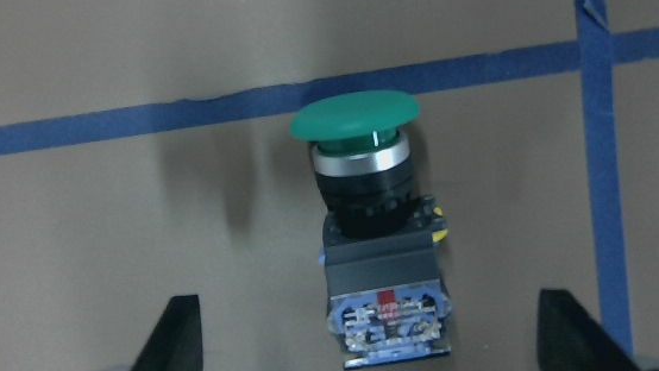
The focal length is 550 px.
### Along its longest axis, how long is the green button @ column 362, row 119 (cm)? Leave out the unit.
3.7

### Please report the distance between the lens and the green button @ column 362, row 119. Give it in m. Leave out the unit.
0.150

